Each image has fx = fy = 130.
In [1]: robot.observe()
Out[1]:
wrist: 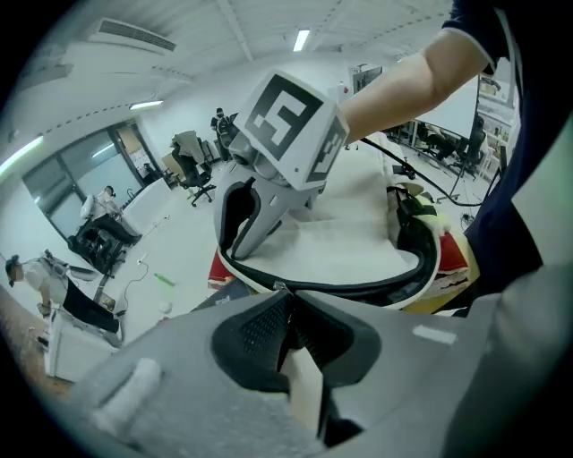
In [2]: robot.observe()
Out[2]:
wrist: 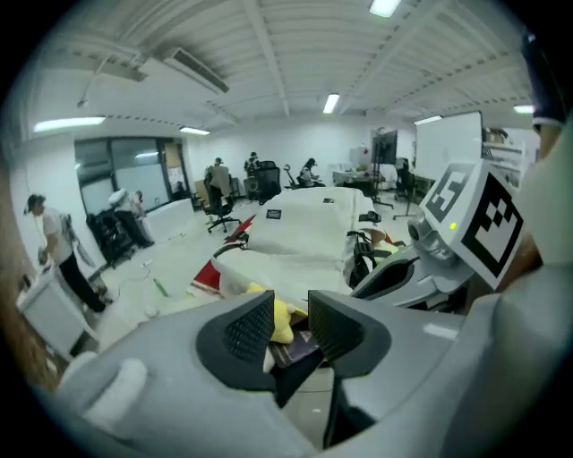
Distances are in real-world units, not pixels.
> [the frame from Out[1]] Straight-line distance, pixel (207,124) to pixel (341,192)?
Approximately 4.83 m.
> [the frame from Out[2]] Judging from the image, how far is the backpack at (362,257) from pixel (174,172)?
Approximately 5.34 m.
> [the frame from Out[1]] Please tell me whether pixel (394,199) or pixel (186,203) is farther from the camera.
Pixel (186,203).
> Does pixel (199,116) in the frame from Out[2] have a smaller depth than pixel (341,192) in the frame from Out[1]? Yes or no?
No.
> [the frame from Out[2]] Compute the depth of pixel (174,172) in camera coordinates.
Approximately 3.45 m.
